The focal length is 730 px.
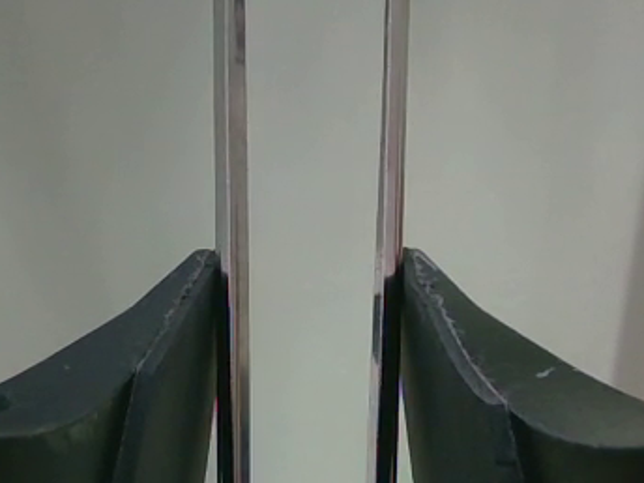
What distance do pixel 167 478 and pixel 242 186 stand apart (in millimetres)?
169

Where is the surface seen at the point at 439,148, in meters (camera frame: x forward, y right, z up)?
(0.250, 0.040, 0.032)

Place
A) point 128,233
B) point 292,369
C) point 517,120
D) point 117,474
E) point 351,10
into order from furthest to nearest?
point 292,369, point 128,233, point 517,120, point 351,10, point 117,474

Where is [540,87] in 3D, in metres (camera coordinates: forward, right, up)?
(0.238, 0.072, 0.051)

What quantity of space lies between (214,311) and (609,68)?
0.17m

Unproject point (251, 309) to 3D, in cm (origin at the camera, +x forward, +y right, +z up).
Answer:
(28.8, -2.7, -2.6)

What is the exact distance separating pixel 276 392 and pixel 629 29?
0.19 m

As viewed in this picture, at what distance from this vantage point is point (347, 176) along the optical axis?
10.07 inches

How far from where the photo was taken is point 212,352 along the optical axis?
5.16 inches

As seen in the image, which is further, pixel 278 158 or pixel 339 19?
pixel 278 158

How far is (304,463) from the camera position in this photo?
33.5 cm

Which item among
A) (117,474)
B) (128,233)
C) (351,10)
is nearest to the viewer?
(117,474)

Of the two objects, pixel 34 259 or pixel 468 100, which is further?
pixel 34 259

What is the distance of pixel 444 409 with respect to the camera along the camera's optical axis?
3.77 inches

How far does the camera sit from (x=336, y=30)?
0.746ft

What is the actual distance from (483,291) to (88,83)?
16.3cm

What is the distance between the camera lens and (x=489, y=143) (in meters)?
0.25

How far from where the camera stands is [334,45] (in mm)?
230

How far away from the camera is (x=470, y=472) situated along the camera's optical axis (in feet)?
0.27

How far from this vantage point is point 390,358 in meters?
0.14

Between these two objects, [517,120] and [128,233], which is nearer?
[517,120]

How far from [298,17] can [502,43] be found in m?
0.07

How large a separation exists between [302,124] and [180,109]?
4.1 centimetres
